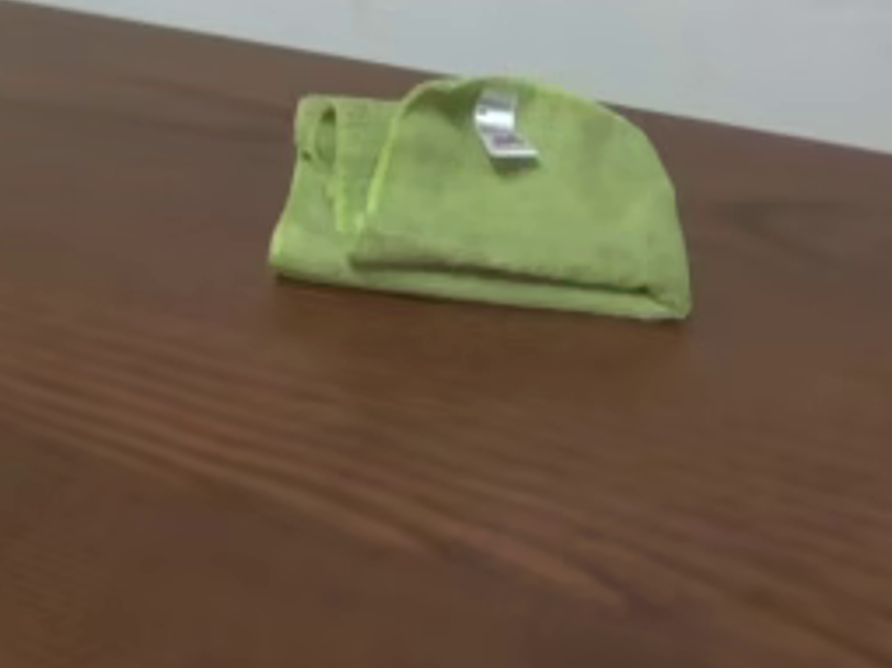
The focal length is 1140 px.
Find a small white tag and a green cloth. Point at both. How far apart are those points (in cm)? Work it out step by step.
Small white tag: pixel (494, 106), depth: about 50.0 cm
Green cloth: pixel (432, 222), depth: about 45.5 cm
Gap across the image: about 5.8 cm
Depth gap = 50.0 - 45.5 = 4.5 cm
Total distance = sqrt(gap across the image^2 + depth gap^2) = sqrt(5.8^2 + 4.5^2) = 7.3 cm
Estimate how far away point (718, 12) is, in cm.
62.9
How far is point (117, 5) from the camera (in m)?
0.749
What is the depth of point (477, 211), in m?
0.465
